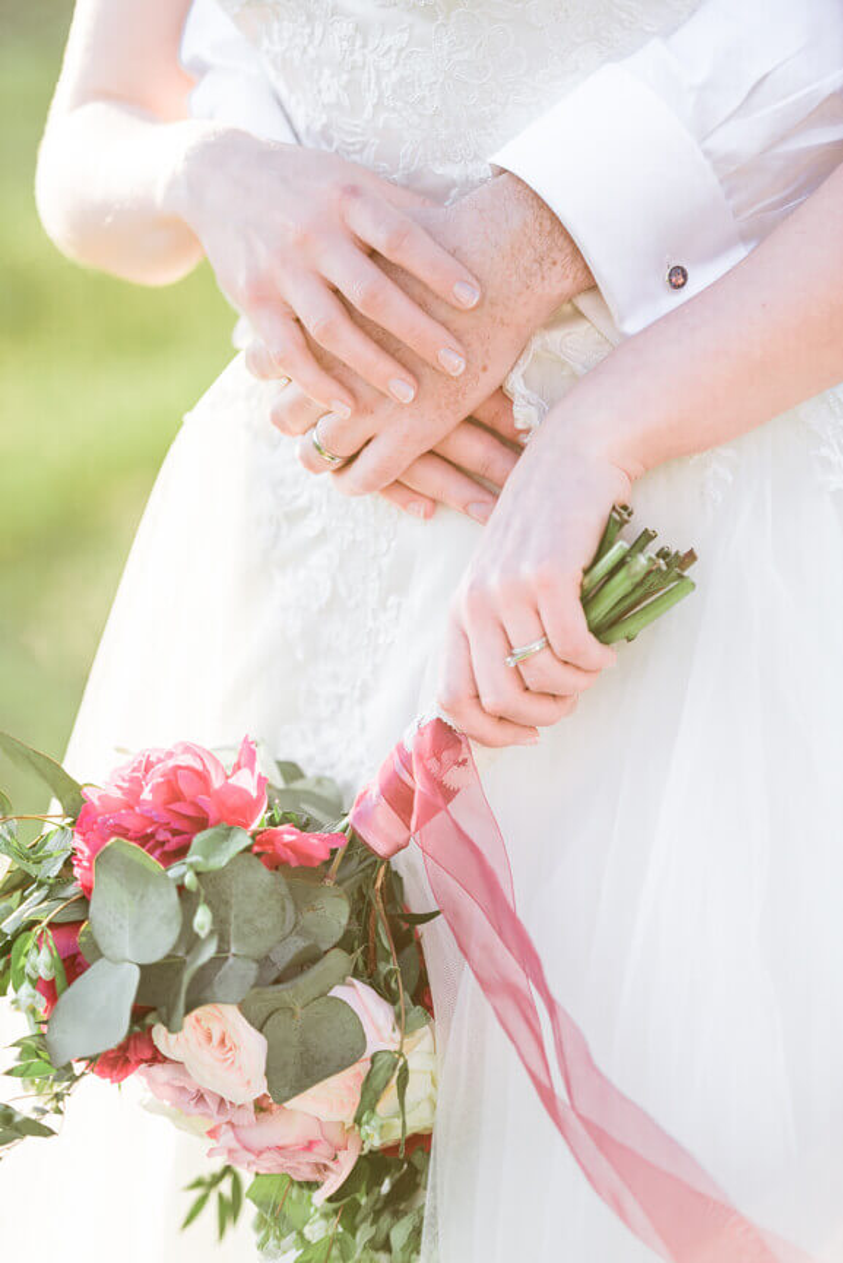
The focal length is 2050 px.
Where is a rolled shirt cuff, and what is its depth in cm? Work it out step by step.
Position in the image: (630, 193)
Opposite edges: (566, 97), (694, 293)
Span in the image = √((694 - 566)² + (293 - 97)²) = 234 px
True span ≈ 12.0 cm
Depth = focal length × true span / span in the image = 2050 × 12.0 / 234 = 105.1 cm
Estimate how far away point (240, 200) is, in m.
1.123
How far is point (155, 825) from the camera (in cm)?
99.1
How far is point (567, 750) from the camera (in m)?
1.058
